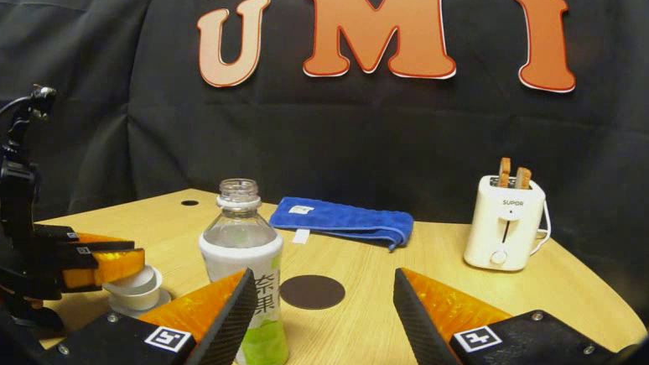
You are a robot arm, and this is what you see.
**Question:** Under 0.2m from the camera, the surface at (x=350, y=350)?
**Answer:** No.

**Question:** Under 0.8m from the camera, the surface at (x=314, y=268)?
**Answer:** Yes.

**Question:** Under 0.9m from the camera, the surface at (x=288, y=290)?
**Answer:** Yes.

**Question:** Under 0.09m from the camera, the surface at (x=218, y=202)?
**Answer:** No.

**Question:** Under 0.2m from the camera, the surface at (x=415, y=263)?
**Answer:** No.

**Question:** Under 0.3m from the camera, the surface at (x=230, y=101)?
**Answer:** No.

